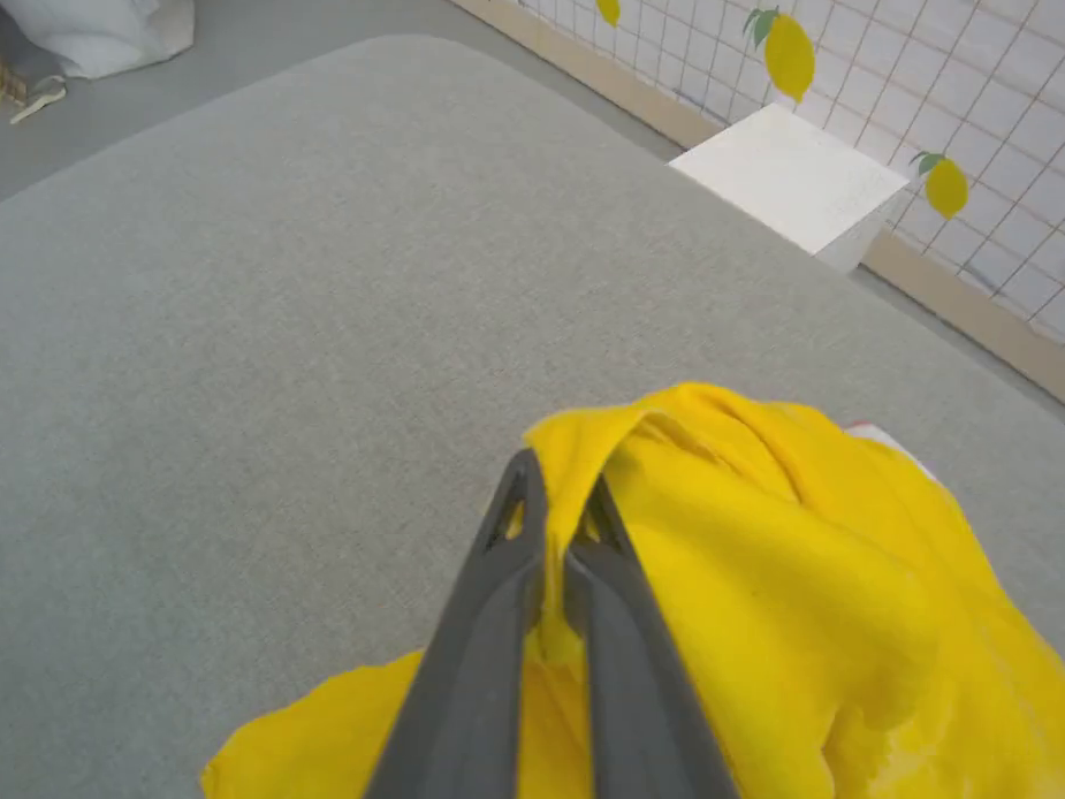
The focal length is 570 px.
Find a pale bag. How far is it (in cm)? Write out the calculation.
Location: (93, 29)
Endpoints: (29, 40), (194, 40)
Apparent size = 194 − 29 = 165 px
Physical size ≈ 30.0 cm
Depth = focal length × physical size ÷ apparent size = 570 × 30.0 ÷ 165 = 103.6 cm
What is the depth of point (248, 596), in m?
0.227
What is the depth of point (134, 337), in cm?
29.8
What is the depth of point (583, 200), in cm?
34.9
